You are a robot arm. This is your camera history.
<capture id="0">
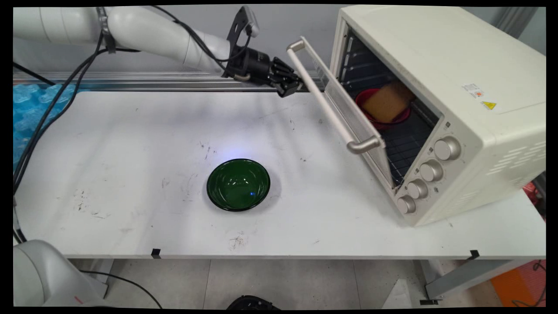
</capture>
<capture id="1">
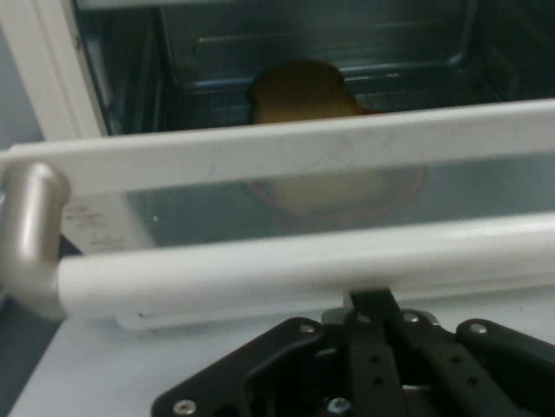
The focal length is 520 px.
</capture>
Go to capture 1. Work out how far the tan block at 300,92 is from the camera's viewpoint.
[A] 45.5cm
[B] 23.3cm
[A]
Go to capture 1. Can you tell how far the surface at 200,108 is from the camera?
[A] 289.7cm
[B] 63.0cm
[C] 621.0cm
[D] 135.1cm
[B]
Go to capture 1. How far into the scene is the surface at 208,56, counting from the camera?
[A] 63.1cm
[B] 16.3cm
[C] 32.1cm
[A]
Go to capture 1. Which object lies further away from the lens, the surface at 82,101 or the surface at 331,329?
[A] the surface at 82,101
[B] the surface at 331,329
[A]
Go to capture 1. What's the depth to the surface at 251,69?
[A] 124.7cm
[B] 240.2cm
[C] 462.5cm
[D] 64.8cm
[D]
